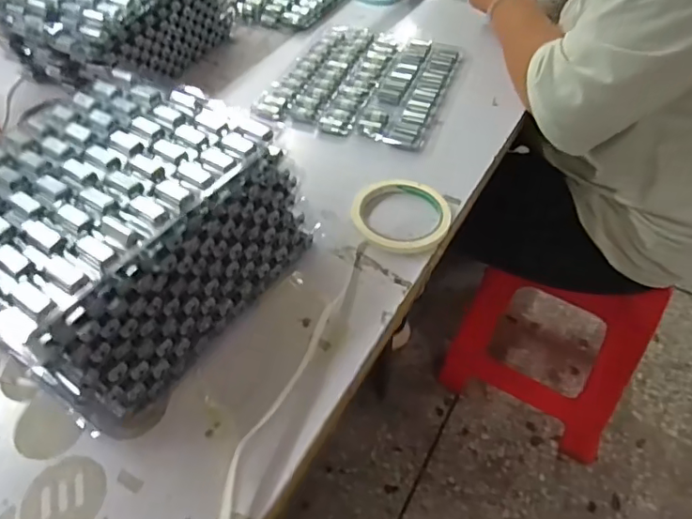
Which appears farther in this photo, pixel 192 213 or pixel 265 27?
pixel 265 27

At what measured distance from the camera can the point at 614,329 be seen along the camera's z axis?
92.7cm

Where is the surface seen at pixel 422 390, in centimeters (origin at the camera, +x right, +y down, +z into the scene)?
(17.0, 29.1, 121.1)

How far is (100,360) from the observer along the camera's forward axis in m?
0.37

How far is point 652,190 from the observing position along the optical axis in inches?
26.83

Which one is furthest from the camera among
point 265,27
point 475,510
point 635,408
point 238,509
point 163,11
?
point 635,408

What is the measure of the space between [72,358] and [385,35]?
2.032 ft

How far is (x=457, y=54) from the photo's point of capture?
0.72 m

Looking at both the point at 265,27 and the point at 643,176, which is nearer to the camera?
the point at 643,176

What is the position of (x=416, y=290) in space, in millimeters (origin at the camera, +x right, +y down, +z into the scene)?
(63, 27, 482)

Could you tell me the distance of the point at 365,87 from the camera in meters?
0.68

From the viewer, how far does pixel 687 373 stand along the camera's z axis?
1.24 meters

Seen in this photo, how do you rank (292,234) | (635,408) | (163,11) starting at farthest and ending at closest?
1. (635,408)
2. (163,11)
3. (292,234)

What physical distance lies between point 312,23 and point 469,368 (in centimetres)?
77.9

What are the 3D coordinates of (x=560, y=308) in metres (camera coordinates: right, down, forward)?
(0.511, 0.115, 1.300)

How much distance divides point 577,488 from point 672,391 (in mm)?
330

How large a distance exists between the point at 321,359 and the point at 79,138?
277 millimetres

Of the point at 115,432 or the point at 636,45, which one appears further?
the point at 636,45

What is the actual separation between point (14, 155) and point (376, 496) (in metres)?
0.92

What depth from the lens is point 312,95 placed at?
660mm

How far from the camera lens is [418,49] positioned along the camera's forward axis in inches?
29.05

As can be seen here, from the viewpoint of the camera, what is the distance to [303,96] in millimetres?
659

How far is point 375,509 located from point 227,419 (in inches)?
30.68
